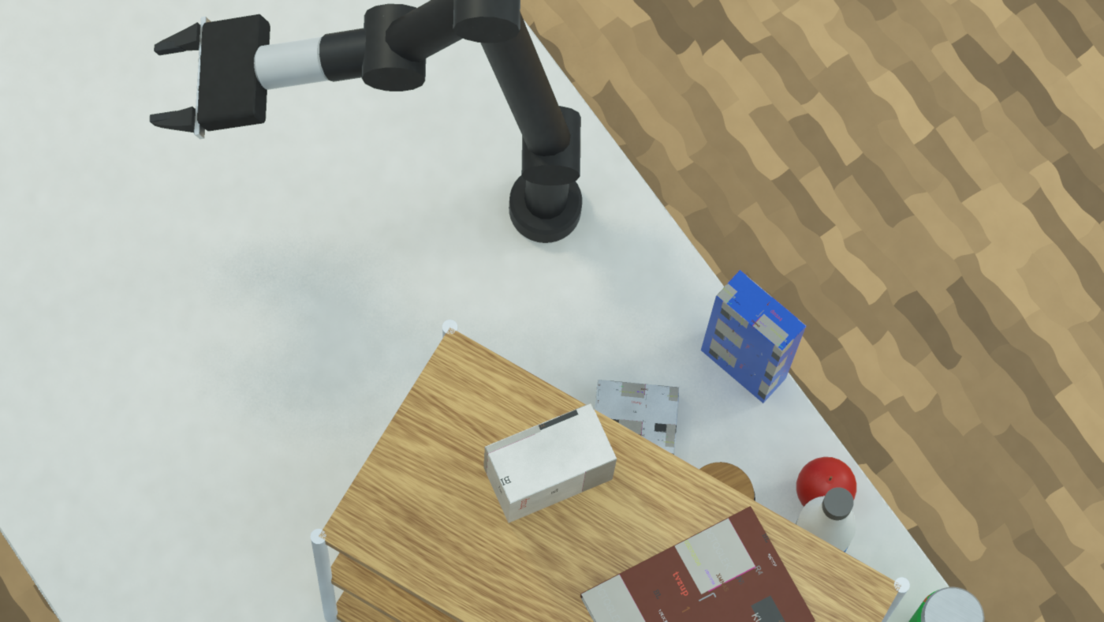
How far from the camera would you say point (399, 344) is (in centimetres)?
325.9

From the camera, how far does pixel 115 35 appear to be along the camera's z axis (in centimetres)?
336.1

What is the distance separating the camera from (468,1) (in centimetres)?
273.8

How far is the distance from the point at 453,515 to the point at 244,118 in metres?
0.444

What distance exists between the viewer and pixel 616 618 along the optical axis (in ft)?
9.179

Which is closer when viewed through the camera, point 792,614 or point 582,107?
point 792,614

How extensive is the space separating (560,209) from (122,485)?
1.841 feet

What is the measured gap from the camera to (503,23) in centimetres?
274.2

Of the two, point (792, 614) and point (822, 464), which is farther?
point (822, 464)

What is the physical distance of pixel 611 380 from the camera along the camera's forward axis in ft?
10.587

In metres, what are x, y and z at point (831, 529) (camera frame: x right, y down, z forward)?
(0.285, 0.222, 3.026)

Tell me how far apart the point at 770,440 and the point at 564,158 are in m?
0.403

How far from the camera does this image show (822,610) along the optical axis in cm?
282.3

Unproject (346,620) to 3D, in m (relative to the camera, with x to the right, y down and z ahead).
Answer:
(-0.217, 0.327, 3.145)

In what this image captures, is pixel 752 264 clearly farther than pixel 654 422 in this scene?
Yes

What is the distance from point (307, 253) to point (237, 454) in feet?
0.789

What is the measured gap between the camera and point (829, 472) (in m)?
3.170
